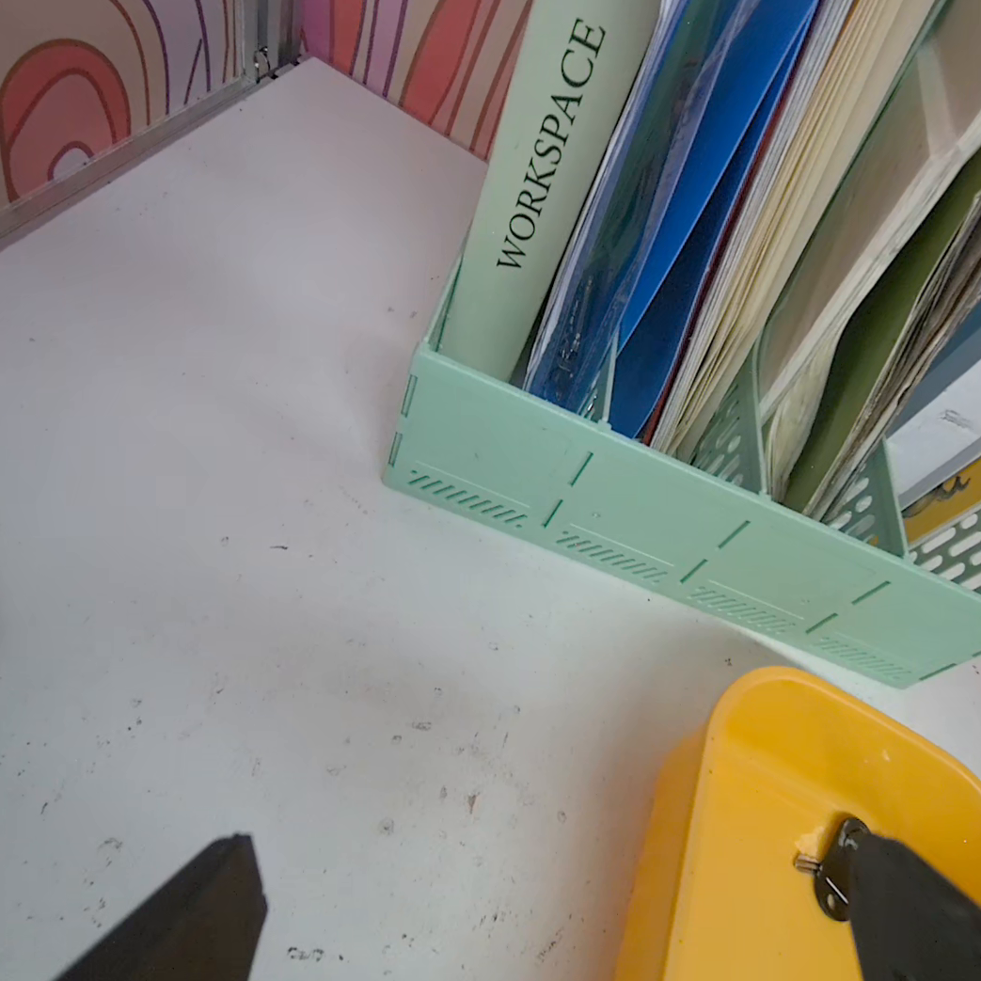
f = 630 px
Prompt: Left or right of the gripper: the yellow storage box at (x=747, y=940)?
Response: right

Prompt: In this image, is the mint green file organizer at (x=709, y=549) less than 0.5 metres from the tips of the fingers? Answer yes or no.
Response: yes

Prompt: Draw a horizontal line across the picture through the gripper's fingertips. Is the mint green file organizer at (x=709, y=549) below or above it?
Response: above

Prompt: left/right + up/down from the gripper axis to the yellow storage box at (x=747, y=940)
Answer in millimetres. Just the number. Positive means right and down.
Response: [84, 186]

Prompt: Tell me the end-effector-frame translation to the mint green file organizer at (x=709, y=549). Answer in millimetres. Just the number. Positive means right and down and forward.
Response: [78, 64, 208]

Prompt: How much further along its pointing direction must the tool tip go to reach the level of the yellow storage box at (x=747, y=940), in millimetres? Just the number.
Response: 103

